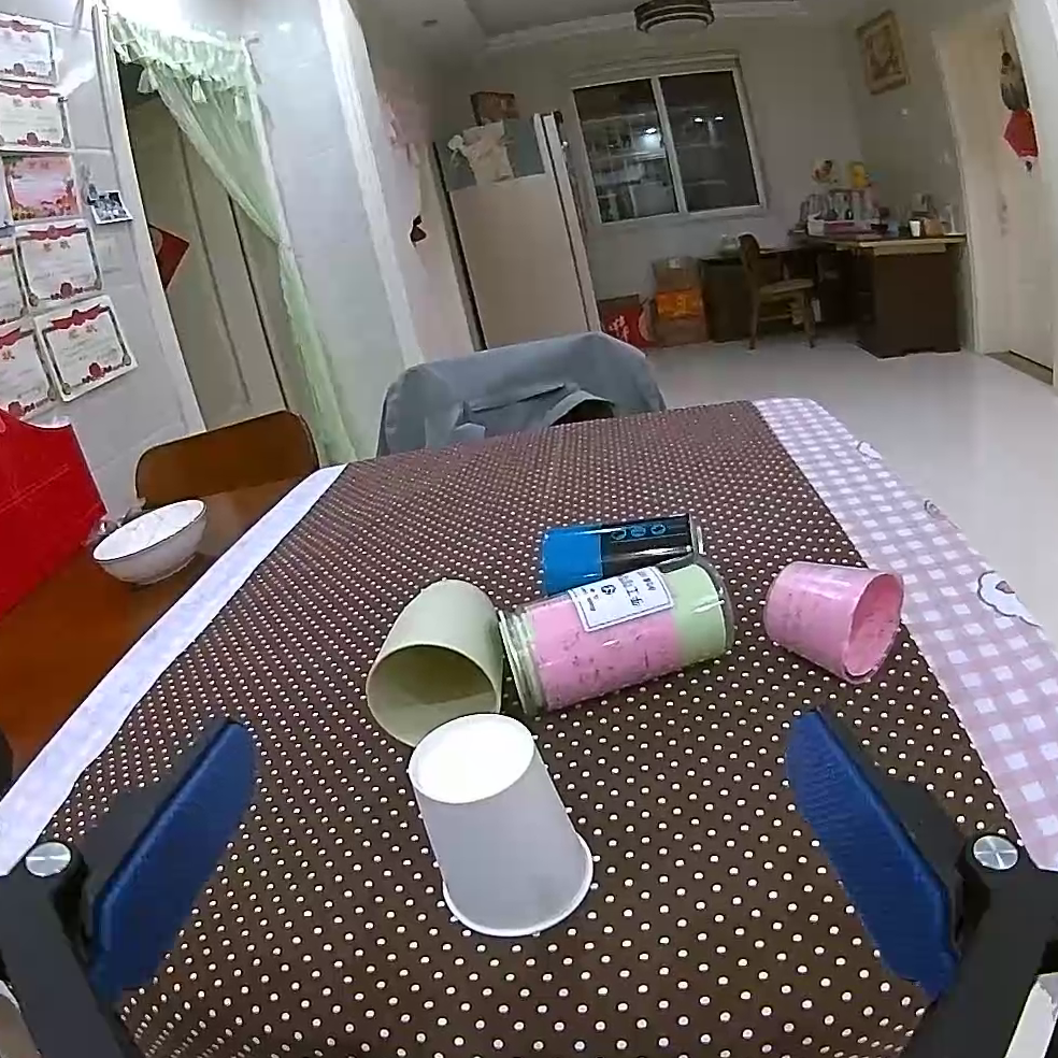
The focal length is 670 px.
Cutting away the image from the top down, is the pink-and-green jar gone before the white paper cup seen at [503, 840]?
Yes.
Subtracting the camera distance of the pale green cup seen at [433, 669] from that of the white paper cup seen at [503, 840], is the result positive or negative?
Negative.
In the camera image, which way does the gripper travel when it goes straight from the pink cup seen at [835, 613] over to the pink-and-green jar: left or right?
Left.
If the items were listed from top to bottom as they appear in the image, would the pink cup seen at [835, 613] come after the white paper cup seen at [503, 840]?
No.
If the pink cup seen at [835, 613] is nudged a bit to the right in the camera view, does the horizontal gap between it and the pink-and-green jar shrink?
No.
Dragging both straight at the camera, does the pink-and-green jar reach it before the white paper cup seen at [503, 840]?
No.
